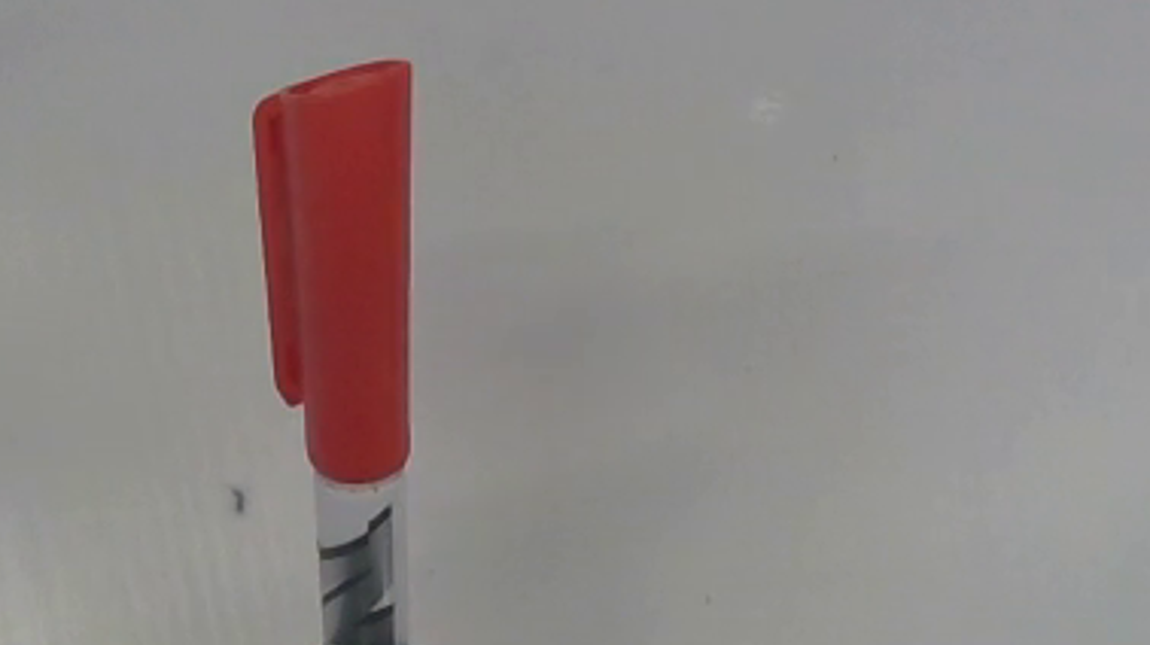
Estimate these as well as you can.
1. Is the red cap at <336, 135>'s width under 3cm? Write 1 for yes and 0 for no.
1
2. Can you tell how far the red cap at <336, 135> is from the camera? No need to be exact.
Its depth is about 10cm.
